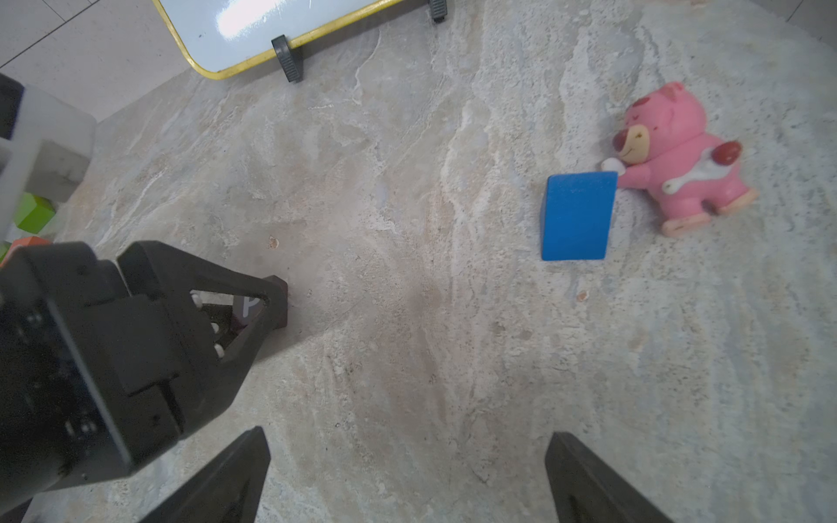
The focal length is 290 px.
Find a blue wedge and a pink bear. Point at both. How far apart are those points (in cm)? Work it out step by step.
Blue wedge: at (577, 215), depth: about 14.8 cm
Pink bear: at (679, 157), depth: about 13.3 cm
Offset in the image plane: about 4.4 cm
Depth offset = 14.8 - 13.3 = 1.5 cm
Distance = sqrt(offset in the image plane^2 + depth offset^2) = sqrt(4.4^2 + 1.5^2) = 4.6 cm
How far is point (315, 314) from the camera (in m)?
0.189
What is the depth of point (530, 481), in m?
0.128
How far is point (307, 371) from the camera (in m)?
0.177
